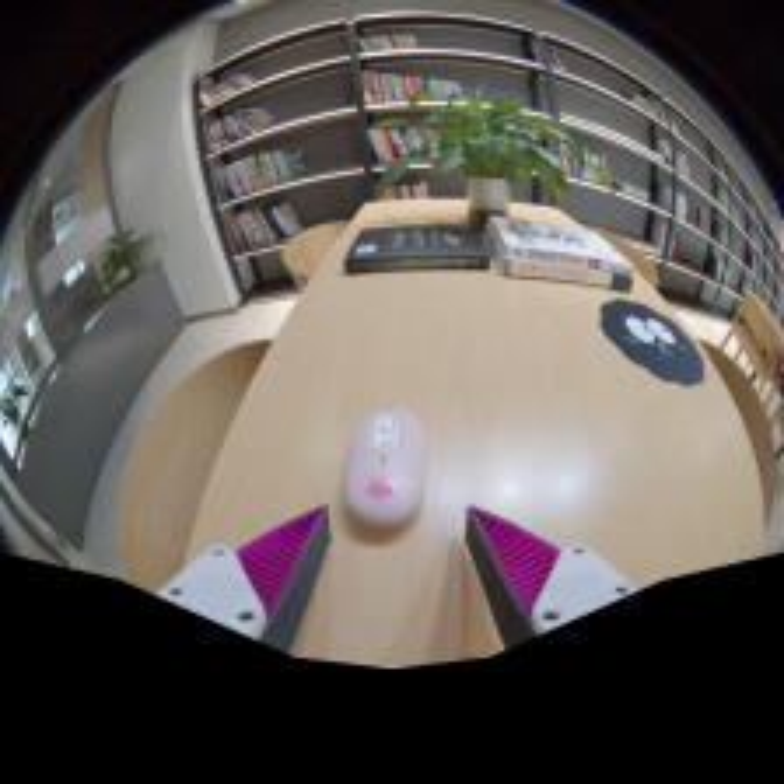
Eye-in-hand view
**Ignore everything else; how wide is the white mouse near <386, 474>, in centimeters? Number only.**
5.3

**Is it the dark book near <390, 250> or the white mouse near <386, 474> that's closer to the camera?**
white mouse

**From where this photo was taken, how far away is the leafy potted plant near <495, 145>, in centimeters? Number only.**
39.7

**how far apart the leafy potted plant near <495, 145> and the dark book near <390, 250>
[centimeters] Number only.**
29.9

